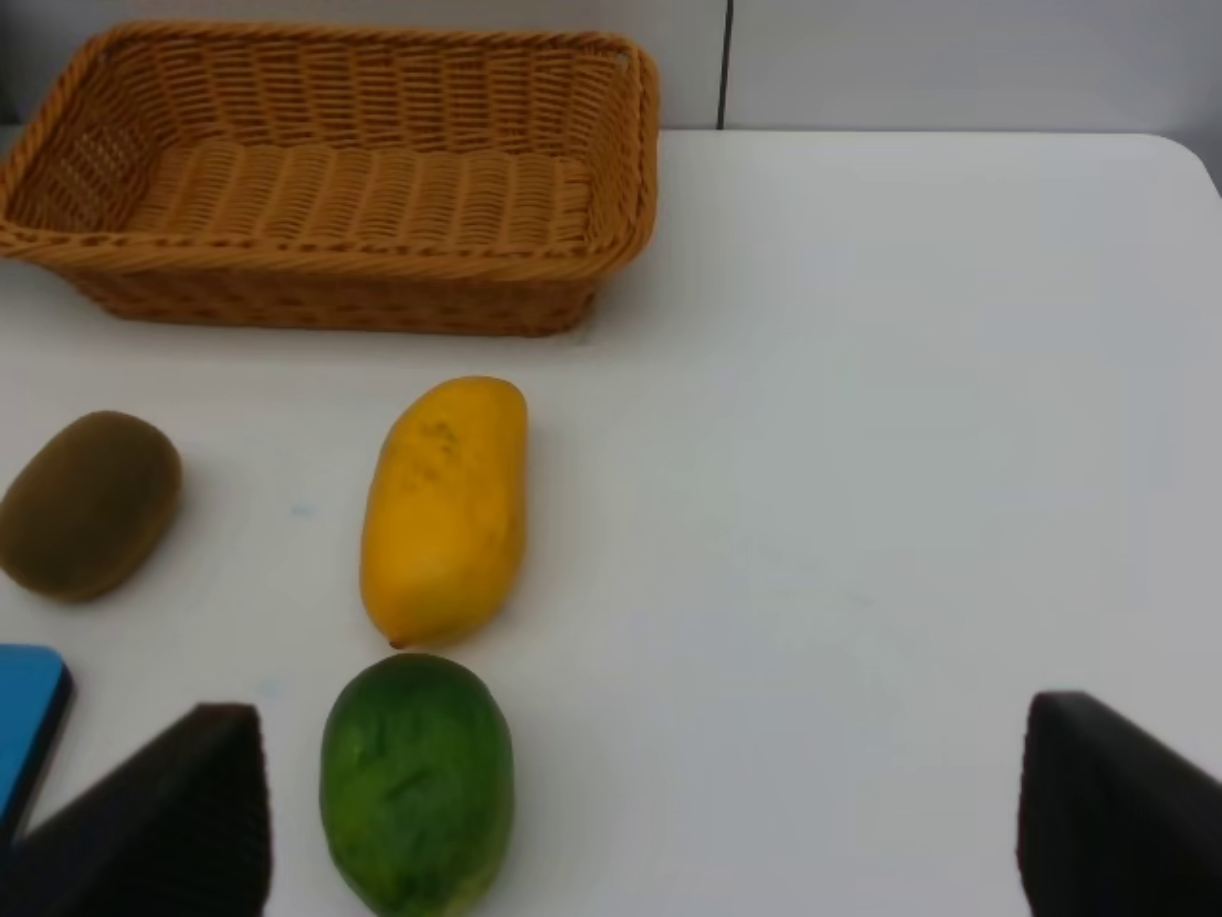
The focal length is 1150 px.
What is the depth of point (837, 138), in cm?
62.9
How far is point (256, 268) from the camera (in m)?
0.460
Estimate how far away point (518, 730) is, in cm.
40.5
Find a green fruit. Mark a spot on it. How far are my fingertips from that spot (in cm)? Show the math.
Where the fingertips would meet: at (651, 761), depth ≈ 12.0 cm
Green fruit: at (419, 780), depth ≈ 32.4 cm
Forward = object depth − fingertip depth = 32.4 − 12.0 = 20.4 cm
Right of the fingertips ≈ -5.7 cm
Down from the fingertips ≈ 5.7 cm
Distance = √(forward² + right² + down²) = √(20.4² + (-5.7)² + 5.7²) = 21.9 cm
